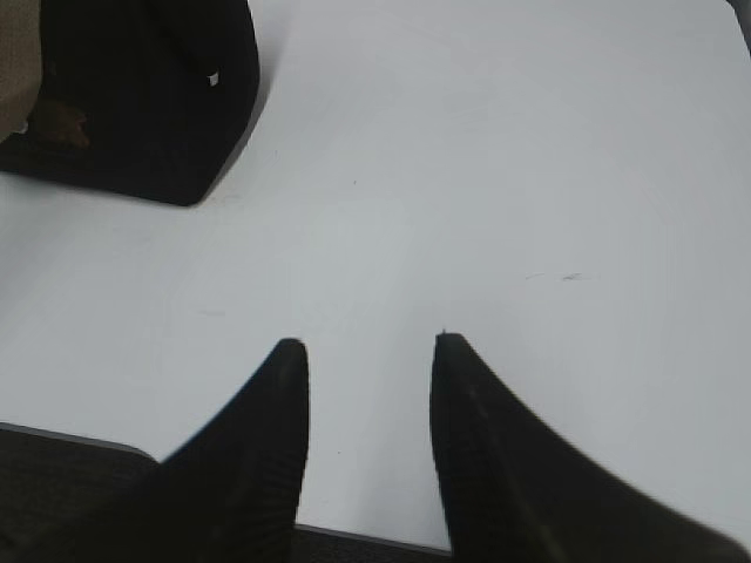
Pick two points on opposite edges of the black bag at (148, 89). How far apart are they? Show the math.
True size ~ 14.9 cm
Edges: (45, 70), (252, 110)
Apparent size = sqrt((252 - 45)**2 + (110 - 70)**2) = 211 px
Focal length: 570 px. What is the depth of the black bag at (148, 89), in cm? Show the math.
Depth = focal length * true size / apparent size = 570 * 14.9 / 211 = 40.3 cm
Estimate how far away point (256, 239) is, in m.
0.420
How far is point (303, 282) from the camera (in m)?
0.399
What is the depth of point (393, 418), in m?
0.343
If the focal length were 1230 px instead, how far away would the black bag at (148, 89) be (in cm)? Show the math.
Depth = focal length * true size / apparent size = 1230 * 14.9 / 211 = 86.9 cm
